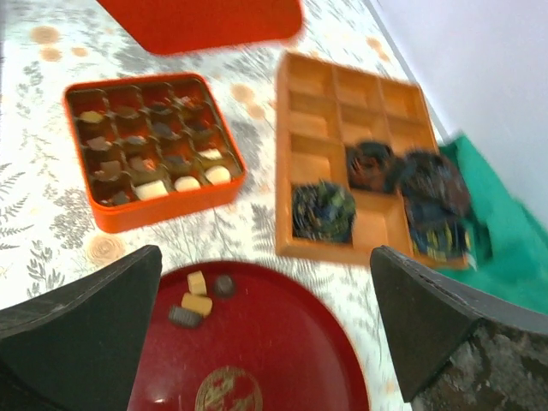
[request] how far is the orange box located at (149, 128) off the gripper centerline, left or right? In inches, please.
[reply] About 5.9 inches to the left.
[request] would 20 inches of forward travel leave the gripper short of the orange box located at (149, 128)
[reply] No.
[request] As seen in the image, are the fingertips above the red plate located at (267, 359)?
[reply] Yes.
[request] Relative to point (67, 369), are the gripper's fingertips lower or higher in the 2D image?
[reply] In the 2D image, the gripper's fingertips appear higher than point (67, 369).
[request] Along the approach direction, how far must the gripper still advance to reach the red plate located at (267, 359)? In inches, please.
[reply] About 2.2 inches, forward only.
